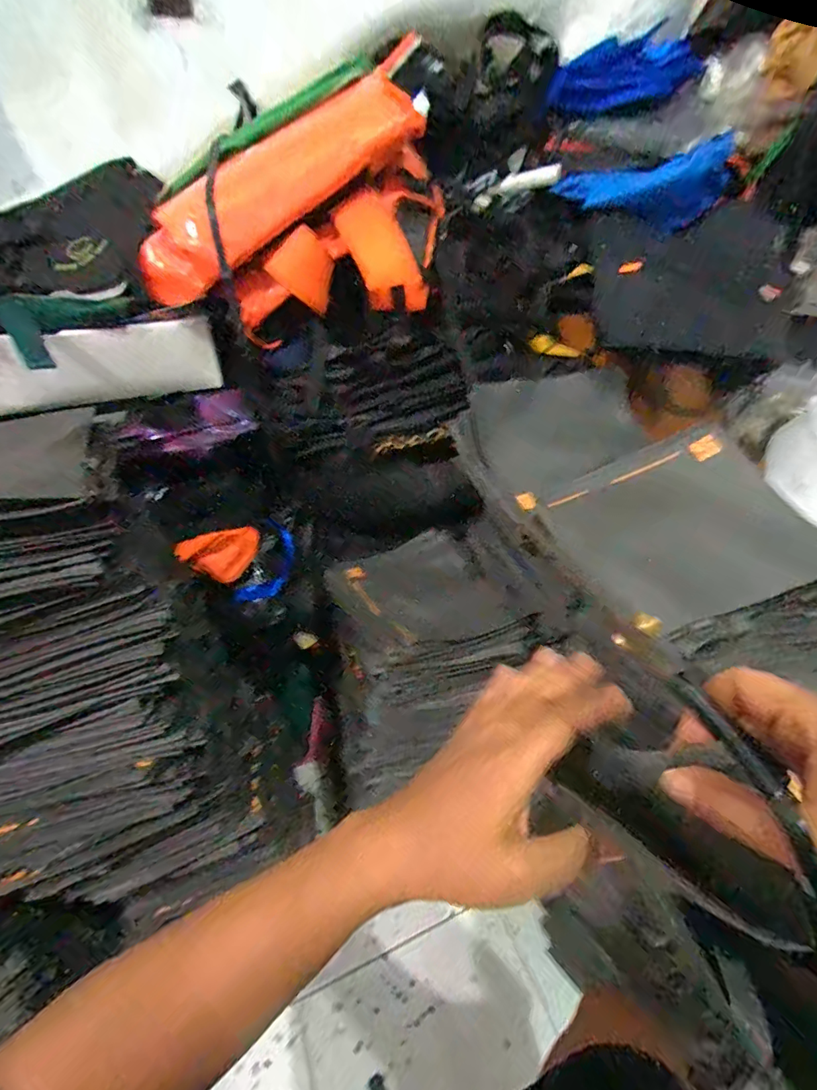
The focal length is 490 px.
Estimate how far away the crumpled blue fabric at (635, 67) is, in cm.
97.6
